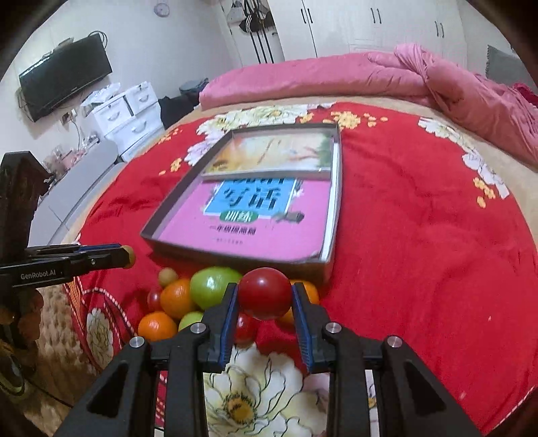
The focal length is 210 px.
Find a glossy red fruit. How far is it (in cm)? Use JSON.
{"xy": [264, 290], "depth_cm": 10.5}
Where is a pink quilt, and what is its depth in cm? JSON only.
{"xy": [353, 72], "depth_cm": 50.1}
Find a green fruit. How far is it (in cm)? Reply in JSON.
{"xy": [210, 282], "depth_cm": 17.2}
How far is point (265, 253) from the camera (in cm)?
20.7
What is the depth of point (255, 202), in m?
0.261
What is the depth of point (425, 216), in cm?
19.0
